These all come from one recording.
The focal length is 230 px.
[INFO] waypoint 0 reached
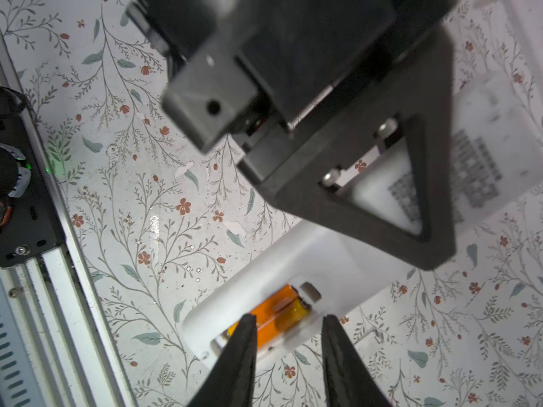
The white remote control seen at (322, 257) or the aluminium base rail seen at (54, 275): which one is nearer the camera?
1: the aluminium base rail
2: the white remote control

2

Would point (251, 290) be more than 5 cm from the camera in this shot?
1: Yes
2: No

1

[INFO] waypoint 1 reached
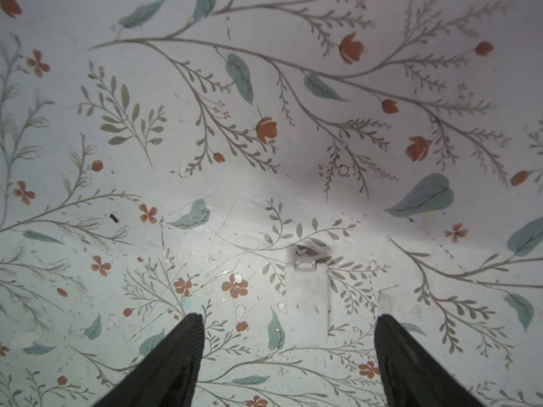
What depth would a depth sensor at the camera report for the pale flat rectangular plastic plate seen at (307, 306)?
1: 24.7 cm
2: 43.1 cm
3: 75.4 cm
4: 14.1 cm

4

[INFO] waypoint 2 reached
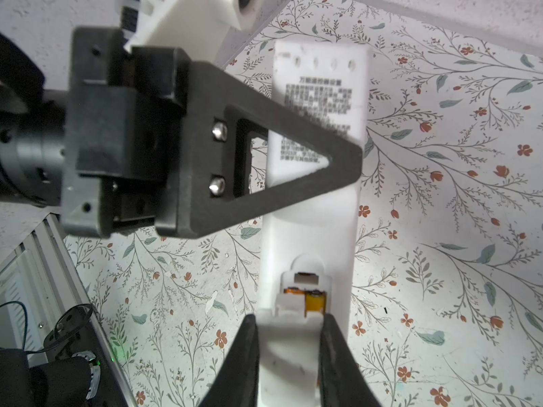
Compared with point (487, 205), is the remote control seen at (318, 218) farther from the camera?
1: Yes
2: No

2

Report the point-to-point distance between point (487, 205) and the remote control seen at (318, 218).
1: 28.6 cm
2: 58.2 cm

1

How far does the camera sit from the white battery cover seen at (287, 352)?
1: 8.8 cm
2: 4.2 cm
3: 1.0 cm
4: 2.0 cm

1

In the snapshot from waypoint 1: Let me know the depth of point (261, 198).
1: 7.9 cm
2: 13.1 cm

2

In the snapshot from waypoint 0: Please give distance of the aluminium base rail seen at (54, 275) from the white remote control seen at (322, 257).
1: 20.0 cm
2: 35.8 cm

2

